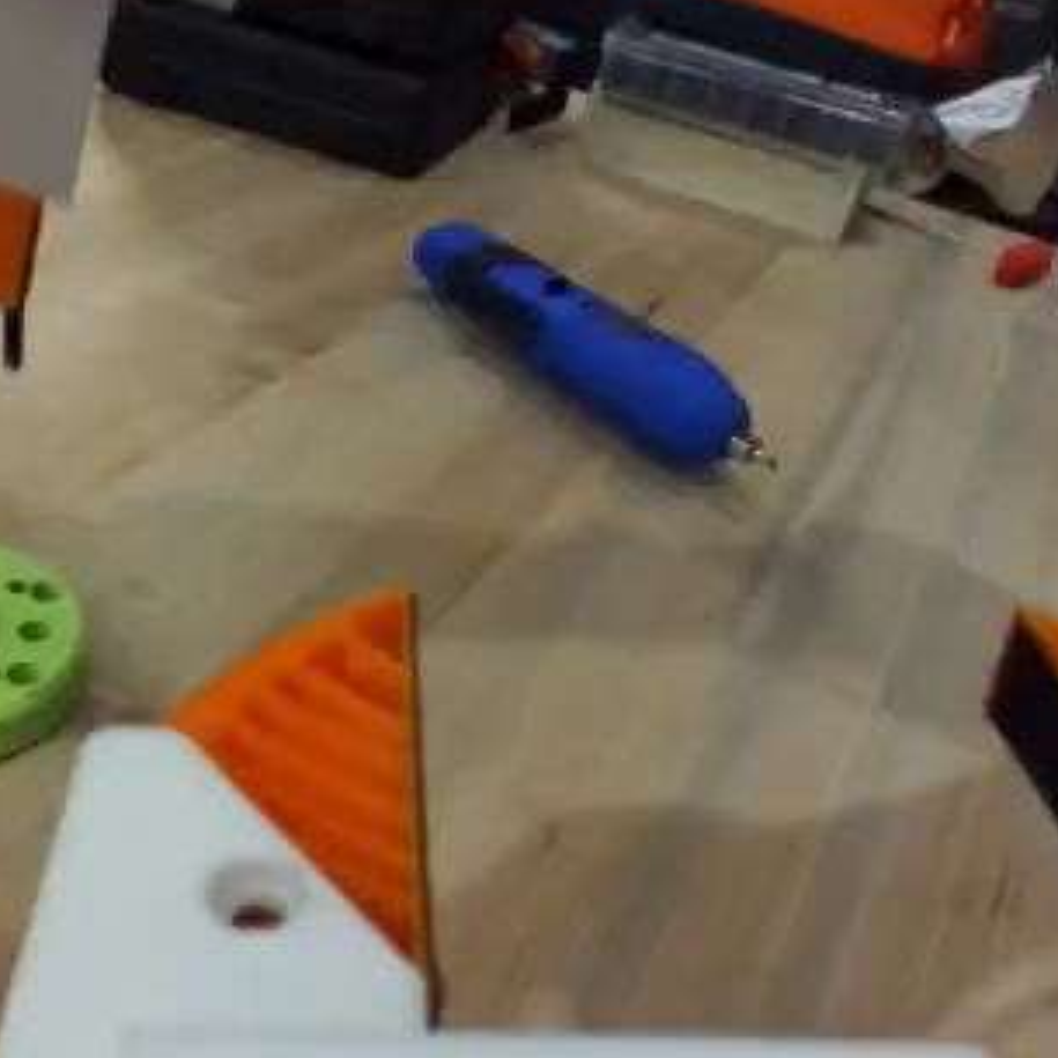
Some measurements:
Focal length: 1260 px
Question: What size is the blue screwdriver along its longest edge?
a. 8 inches
b. 18 inches
Answer: a. 8 inches

Question: 1 inch: is the blue screwdriver wider than that?
a. No
b. Yes
Answer: b. Yes

Question: How far is the blue screwdriver from where the picture was taken?
a. 13 inches
b. 22 inches
Answer: b. 22 inches

